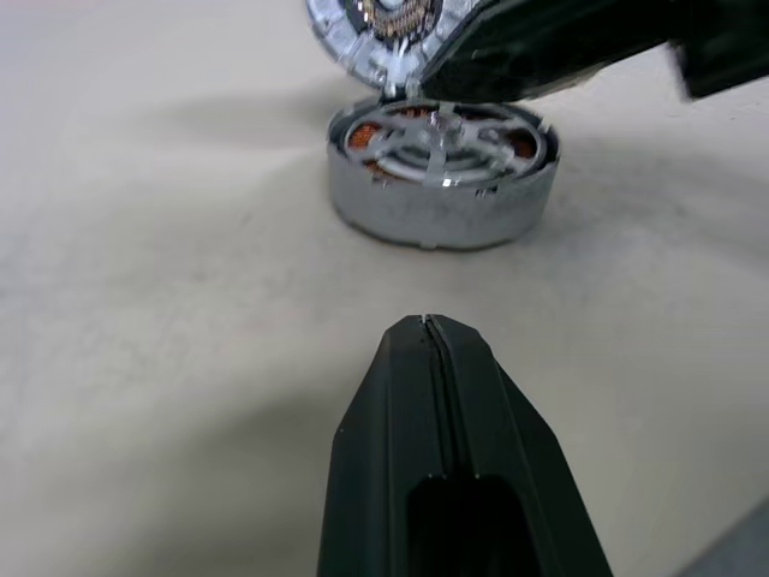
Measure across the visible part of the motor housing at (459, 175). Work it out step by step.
True span ≈ 8.5 cm
Opposite edges: (328, 158), (551, 187)
Span in the image = √((551 - 328)² + (187 - 158)²) = 225 px
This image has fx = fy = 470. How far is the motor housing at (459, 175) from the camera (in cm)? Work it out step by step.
Depth = focal length · true span / span in the image = 470 · 8.5 / 225 = 17.8 cm
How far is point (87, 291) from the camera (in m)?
0.160
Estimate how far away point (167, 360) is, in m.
0.140
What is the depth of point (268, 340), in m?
0.146
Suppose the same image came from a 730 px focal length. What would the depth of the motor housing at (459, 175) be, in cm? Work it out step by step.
Depth = focal length · true span / span in the image = 730 · 8.5 / 225 = 27.6 cm
